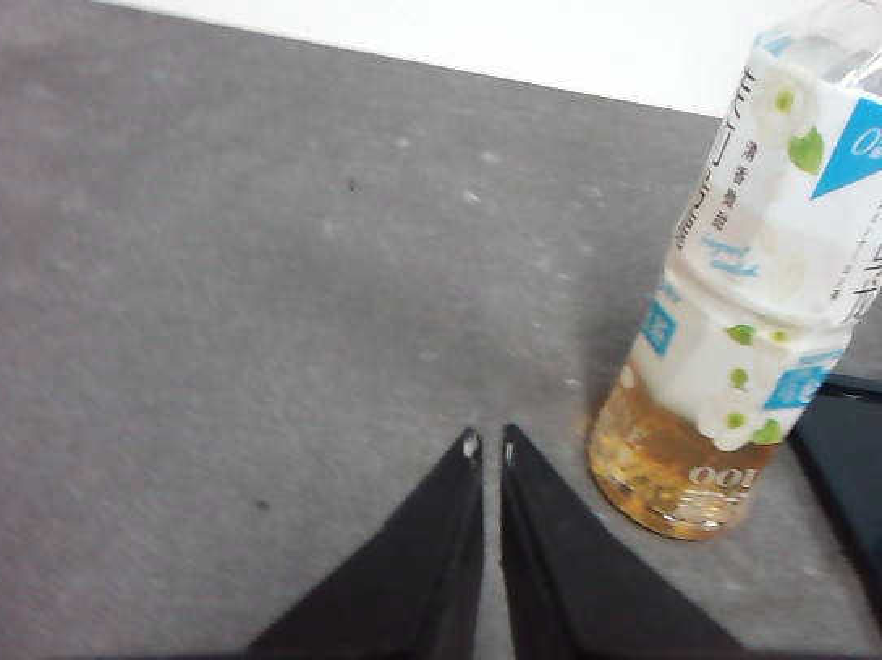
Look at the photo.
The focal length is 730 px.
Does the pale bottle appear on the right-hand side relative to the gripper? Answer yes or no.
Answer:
yes
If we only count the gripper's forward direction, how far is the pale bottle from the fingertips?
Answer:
0.093 metres
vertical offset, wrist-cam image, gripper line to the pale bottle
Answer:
up 0.007 metres
